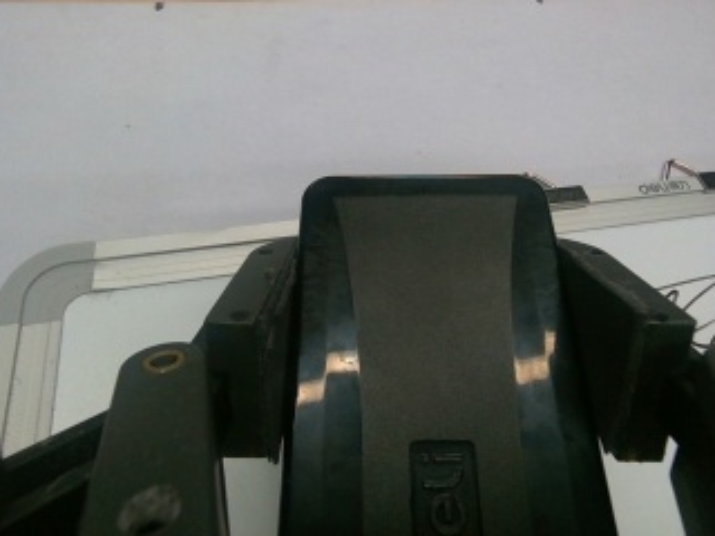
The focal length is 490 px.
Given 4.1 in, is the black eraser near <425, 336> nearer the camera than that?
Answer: Yes.
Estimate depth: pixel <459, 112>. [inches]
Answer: 8.4
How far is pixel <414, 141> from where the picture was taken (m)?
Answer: 0.202
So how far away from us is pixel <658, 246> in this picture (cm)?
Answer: 17.0
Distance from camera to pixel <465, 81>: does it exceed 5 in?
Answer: Yes.
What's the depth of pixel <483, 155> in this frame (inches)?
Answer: 7.9
